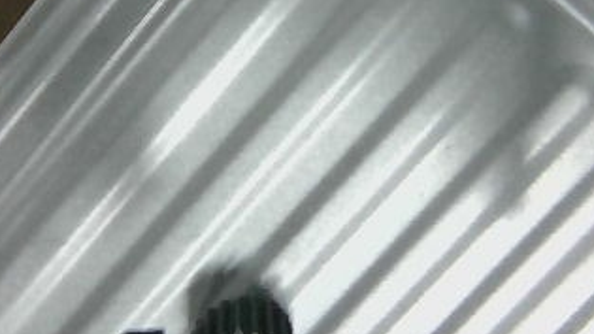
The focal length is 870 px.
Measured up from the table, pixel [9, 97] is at 0.0 cm.
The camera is 16.4 cm above the table.
